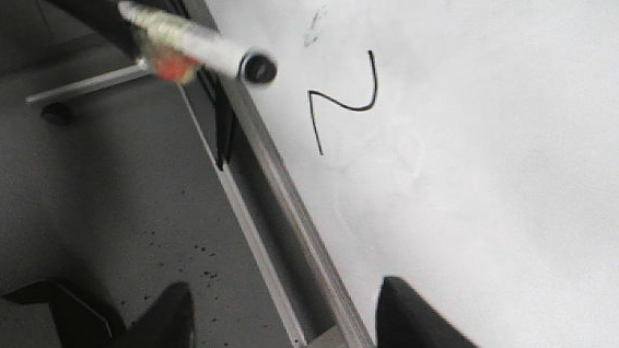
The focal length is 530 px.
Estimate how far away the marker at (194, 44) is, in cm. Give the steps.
Real size ≈ 1.3 cm
Edge pixels: (190, 55), (202, 26)
Size in pixels = √((202 - 190)² + (55 - 26)²) = 31 px
Distance = focal length · real size / size in pixels = 530 · 1.3 / 31 = 22.2 cm
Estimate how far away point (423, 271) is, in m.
0.323
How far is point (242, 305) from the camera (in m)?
1.185
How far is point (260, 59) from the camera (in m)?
0.211
